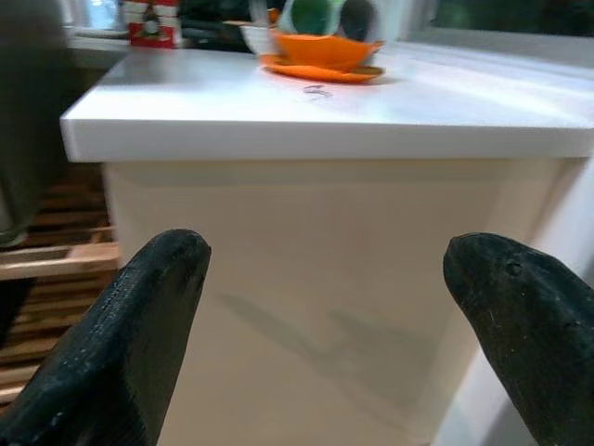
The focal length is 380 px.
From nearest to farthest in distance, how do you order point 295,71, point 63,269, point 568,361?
point 568,361, point 63,269, point 295,71

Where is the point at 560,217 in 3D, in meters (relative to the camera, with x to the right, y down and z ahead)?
(0.305, -0.002, 0.431)

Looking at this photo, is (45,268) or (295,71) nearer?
(45,268)

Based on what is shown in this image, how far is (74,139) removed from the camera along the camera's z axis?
0.278 metres

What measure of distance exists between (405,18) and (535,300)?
3.194 ft

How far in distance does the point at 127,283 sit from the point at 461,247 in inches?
3.02

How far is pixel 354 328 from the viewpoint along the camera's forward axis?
44.4 cm

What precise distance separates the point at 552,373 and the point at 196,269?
7.6 centimetres

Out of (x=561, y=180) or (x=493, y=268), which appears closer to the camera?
(x=493, y=268)

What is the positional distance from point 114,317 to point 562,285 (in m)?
0.079

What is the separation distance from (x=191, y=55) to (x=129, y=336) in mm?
764

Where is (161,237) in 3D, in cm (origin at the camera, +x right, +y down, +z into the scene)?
(-3.2, 0.4, 8.8)

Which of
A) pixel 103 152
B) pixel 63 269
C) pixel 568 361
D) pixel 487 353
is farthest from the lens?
pixel 63 269

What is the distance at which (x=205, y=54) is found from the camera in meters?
0.750

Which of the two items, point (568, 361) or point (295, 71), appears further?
point (295, 71)

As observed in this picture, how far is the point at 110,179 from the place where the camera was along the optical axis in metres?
0.305

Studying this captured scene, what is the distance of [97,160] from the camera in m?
0.294

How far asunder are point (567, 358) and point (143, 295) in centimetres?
7.4

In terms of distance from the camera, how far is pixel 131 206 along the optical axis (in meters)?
0.318

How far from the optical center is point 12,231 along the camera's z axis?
0.394 metres

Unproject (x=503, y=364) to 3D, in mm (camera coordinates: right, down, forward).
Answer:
(44, 31, 80)

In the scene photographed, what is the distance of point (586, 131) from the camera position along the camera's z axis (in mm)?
373

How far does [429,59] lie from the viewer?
2.624 feet
